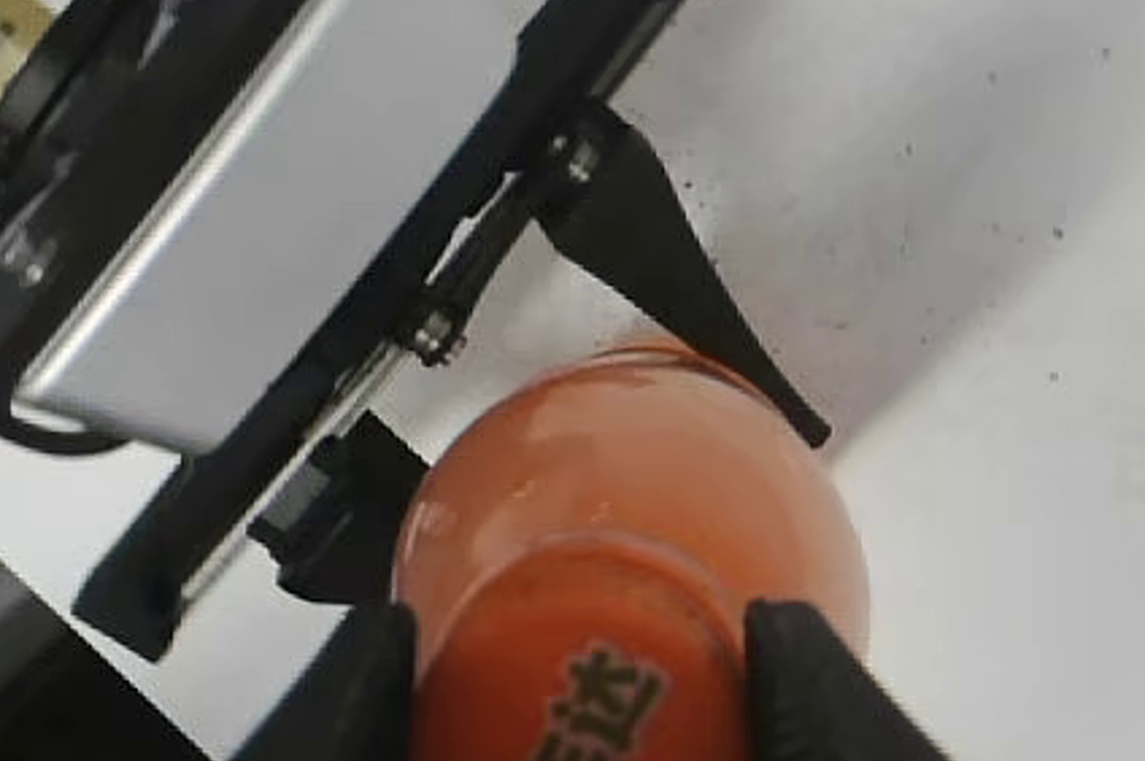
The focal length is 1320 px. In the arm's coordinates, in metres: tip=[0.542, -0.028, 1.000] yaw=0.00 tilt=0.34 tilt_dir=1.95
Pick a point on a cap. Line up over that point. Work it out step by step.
Cap: pixel (579, 754)
Going straight down, the gripper lands at: (584, 708)
Gap right in the picture ≈ 0.001 m
Gap up in the picture ≈ 0.000 m
Picture right, in the arm's axes = (cos(yaw), sin(yaw)) = (cos(0.00), sin(0.00)) = (1.000, 0.000)
Picture up, in the arm's axes = (-sin(yaw), cos(yaw)) = (0.000, 1.000)
Move = gap right × picture right + gap up × picture up = 0.001 × (1.000, 0.000) + 0.000 × (0.000, 1.000) = (0.001, 0.000) m
New position = tip + move = (0.542, -0.028) + (0.001, 0.000) = (0.543, -0.028) m
Length of the move = √(0.001² + 0.000²) = 0.001 m
Lined up before moving (within 0.02 m)? 0.001 < 0.02, so yes
